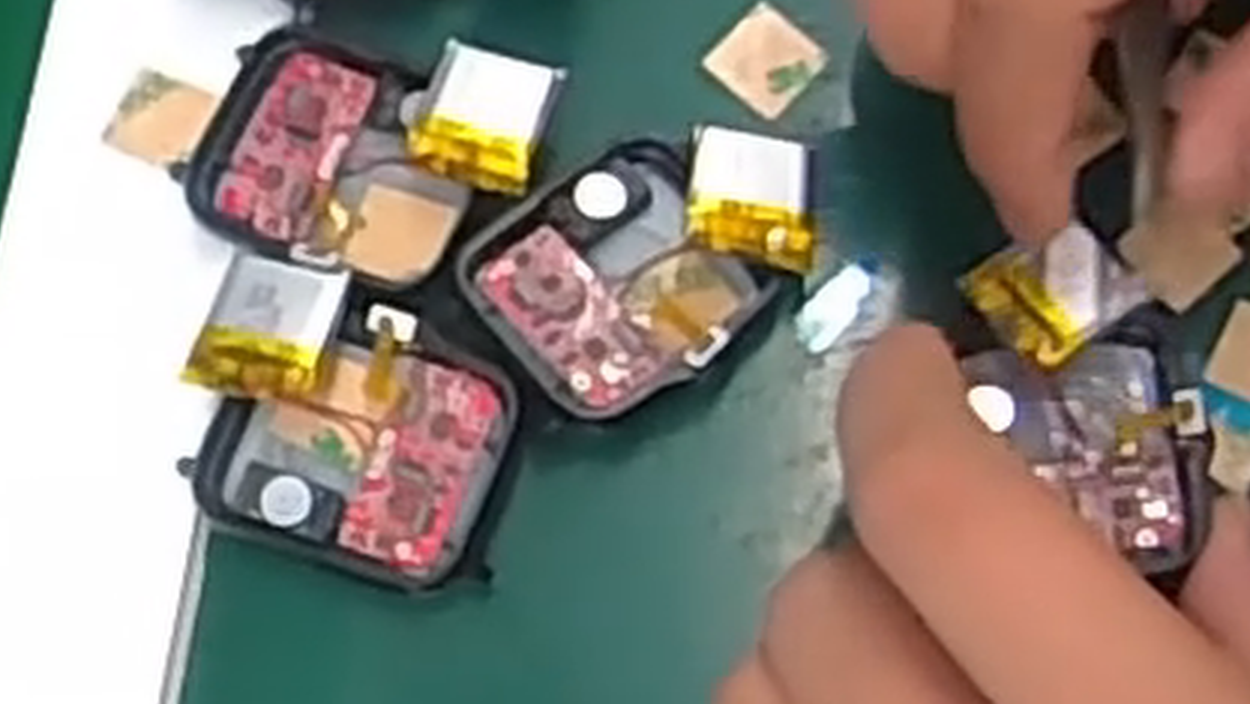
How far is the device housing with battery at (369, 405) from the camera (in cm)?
28.7
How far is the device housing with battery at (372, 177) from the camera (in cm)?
29.8
